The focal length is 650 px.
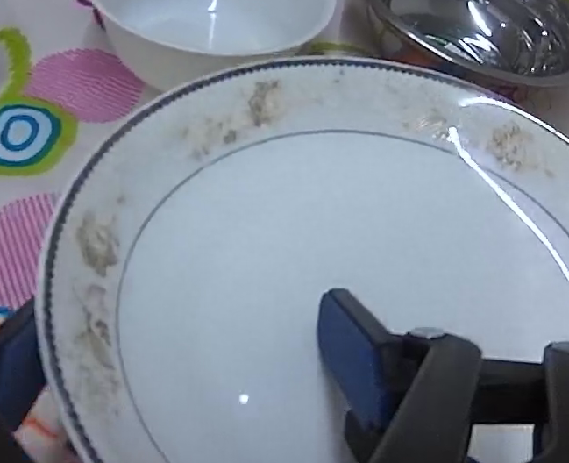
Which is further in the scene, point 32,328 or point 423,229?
point 423,229

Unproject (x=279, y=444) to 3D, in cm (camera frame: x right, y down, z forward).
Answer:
(0.0, 5.0, 14.9)

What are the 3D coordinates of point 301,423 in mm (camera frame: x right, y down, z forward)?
(5, 46, 153)

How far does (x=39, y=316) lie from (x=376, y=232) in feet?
0.323

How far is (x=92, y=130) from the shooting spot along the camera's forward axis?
0.266m

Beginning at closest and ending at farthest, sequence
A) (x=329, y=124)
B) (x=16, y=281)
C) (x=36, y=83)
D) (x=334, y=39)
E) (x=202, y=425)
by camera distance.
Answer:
1. (x=202, y=425)
2. (x=329, y=124)
3. (x=16, y=281)
4. (x=36, y=83)
5. (x=334, y=39)

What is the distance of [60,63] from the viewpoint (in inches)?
11.23

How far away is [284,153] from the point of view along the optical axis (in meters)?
0.190

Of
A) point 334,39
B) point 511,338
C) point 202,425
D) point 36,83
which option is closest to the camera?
point 202,425

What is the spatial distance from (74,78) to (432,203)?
17.8 cm

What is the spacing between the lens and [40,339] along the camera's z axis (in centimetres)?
12.0

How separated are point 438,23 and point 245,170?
221 millimetres

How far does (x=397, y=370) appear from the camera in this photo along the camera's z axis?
0.114 metres

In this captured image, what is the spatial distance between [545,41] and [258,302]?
26.0 centimetres

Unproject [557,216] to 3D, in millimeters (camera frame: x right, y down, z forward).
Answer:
(85, -3, 192)

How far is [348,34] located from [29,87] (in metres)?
0.174

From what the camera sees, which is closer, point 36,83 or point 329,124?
point 329,124

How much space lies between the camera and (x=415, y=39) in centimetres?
28.5

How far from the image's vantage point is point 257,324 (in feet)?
0.536

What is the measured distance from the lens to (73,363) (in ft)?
0.413

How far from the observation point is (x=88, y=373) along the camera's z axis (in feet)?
0.425

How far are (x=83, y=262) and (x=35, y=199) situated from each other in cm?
10.7

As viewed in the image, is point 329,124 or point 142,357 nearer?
point 142,357
